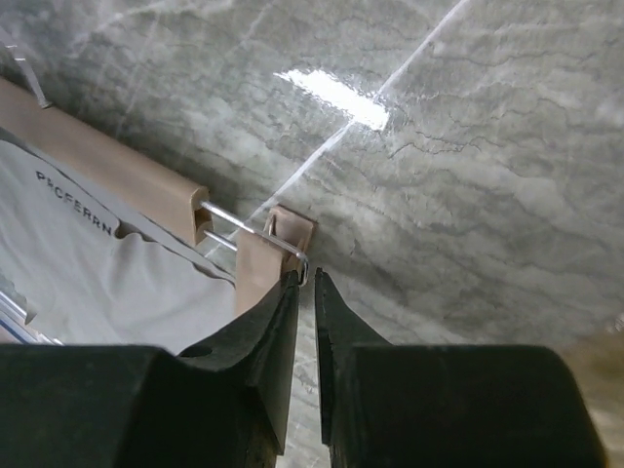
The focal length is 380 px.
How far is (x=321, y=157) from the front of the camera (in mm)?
139

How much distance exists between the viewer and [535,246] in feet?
0.387

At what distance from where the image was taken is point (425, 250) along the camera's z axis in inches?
5.38

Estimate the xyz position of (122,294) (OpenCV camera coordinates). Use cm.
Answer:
(-13.6, 4.3, 26.2)

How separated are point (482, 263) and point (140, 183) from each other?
0.456 feet

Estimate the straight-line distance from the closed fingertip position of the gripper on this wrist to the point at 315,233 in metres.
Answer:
0.020

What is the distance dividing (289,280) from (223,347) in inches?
2.71

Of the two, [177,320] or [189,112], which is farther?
[177,320]

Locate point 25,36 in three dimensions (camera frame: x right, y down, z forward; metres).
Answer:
(-0.144, -0.096, 0.187)

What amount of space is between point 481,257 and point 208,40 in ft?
0.406

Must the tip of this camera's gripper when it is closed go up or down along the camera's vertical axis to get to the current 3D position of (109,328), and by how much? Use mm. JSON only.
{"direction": "down", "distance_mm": 58}

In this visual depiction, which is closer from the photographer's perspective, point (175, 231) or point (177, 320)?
point (175, 231)

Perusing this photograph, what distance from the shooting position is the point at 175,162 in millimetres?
177

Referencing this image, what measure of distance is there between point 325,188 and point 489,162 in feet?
0.190

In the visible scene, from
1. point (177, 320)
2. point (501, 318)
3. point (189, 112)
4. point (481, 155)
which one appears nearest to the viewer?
point (481, 155)

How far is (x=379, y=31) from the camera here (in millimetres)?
111

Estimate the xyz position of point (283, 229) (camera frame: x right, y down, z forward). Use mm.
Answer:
(-15, -1, 159)

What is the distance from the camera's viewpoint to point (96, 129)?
0.178 metres

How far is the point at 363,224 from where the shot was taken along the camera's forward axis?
0.473 ft

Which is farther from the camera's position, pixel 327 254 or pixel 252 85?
pixel 327 254

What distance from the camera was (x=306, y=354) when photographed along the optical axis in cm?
19.7

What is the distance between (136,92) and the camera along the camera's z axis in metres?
0.168

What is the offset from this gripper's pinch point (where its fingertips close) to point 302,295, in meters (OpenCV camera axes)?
(-0.002, 0.011, 0.029)

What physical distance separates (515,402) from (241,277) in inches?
5.80

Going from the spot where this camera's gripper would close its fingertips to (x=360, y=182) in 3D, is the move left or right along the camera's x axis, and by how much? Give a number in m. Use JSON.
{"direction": "right", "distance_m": 0.020}

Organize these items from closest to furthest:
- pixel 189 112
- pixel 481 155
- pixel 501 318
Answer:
1. pixel 481 155
2. pixel 501 318
3. pixel 189 112

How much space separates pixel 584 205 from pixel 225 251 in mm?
147
